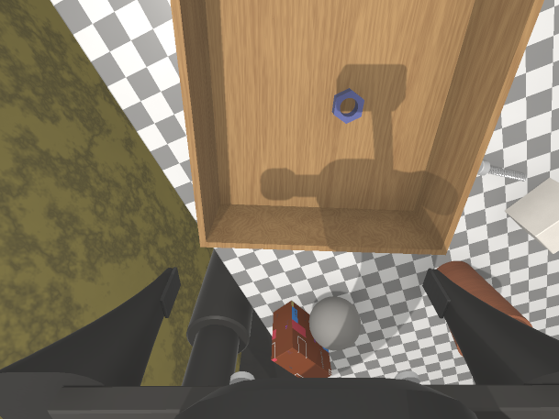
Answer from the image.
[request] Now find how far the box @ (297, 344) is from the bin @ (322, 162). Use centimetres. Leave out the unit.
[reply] 22.0
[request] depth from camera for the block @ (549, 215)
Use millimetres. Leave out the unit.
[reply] 307
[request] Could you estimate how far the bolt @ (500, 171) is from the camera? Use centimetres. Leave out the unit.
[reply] 31.6
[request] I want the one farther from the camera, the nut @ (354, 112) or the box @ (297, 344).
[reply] box
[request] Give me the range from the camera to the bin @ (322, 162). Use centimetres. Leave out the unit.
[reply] 32.2
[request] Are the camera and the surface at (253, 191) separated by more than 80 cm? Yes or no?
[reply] No.
